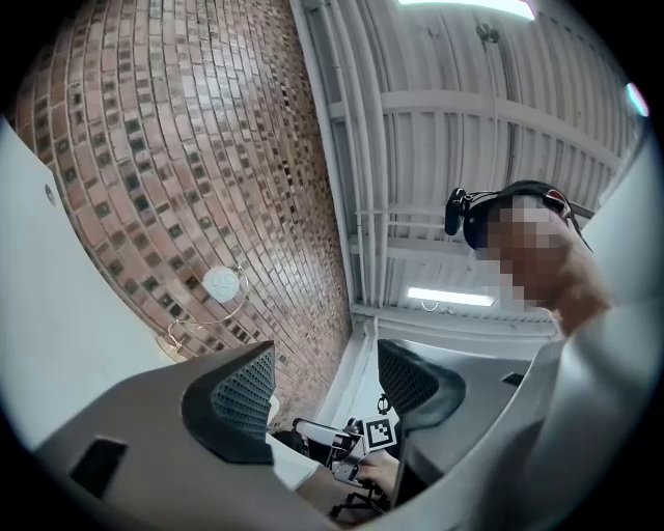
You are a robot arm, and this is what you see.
Input: What's the z-distance of point <328, 180> from the camera? Measure in millimetres. Roughly is fine.
Output: ~1393 millimeters
Input: I want the one farther from the camera, point <443, 135> or point <274, 179>.
Output: Point <443, 135>
Input: Point <263, 184> or point <229, 271>, which one's closer?
Output: Point <229, 271>
Input: Give an estimate of the distance between point <255, 263> and point <274, 179>. Measure in millimetres. Roughly is fine.
Output: ~492 millimeters
